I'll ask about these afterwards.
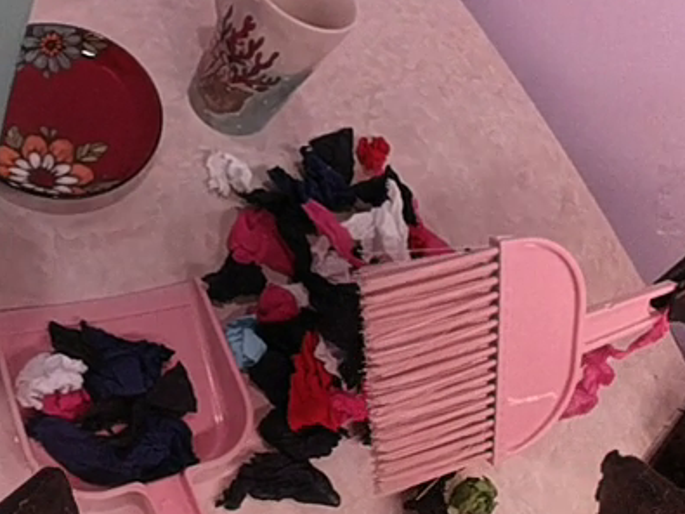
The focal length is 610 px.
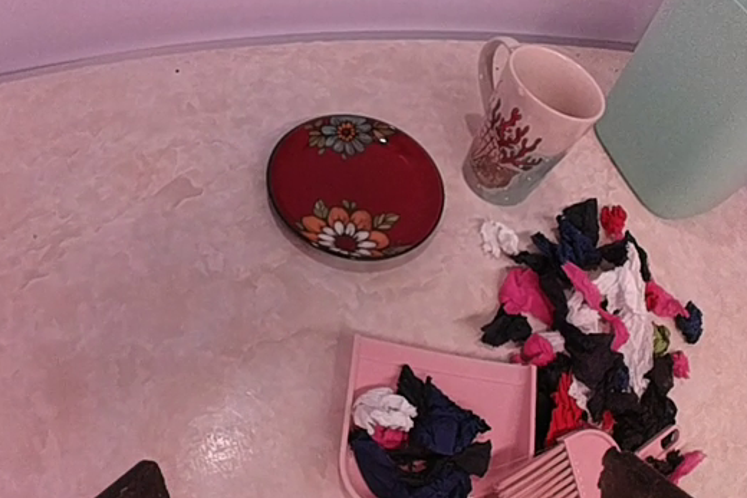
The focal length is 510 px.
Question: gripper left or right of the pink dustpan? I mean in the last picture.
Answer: Left

